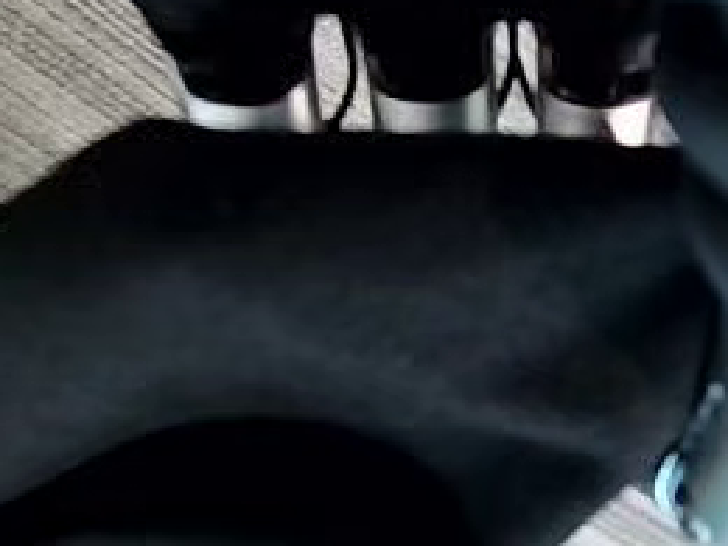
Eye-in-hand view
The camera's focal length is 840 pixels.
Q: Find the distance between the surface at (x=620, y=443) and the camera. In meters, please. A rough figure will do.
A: 0.09 m
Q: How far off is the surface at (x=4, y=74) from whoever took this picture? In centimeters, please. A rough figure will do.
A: 57 cm
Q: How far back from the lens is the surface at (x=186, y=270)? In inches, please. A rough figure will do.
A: 4 in
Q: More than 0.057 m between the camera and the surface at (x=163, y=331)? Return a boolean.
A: True
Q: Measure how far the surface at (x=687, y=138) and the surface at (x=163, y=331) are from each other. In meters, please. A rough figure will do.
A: 0.05 m
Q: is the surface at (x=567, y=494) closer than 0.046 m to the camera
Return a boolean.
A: False
